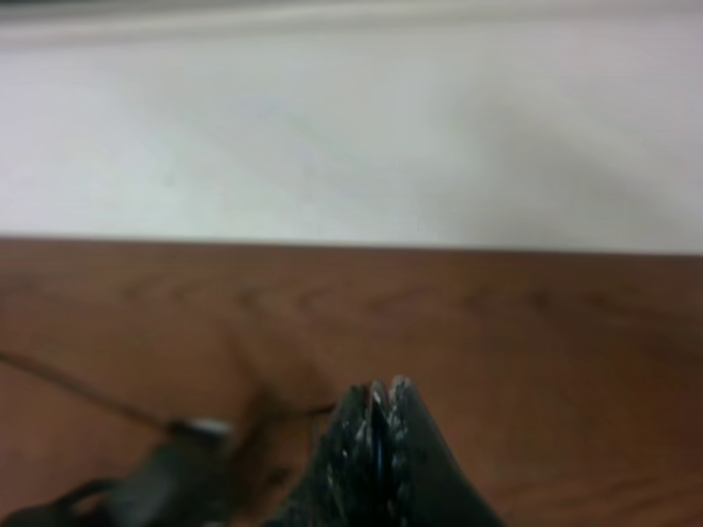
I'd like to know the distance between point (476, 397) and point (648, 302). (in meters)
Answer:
0.27 m.
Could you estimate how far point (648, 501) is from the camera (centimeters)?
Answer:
50 cm.
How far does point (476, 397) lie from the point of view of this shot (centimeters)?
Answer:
59 cm.
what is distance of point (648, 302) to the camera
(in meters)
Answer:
0.62 m.
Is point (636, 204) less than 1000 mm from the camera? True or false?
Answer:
True.
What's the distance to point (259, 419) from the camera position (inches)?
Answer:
24 in.
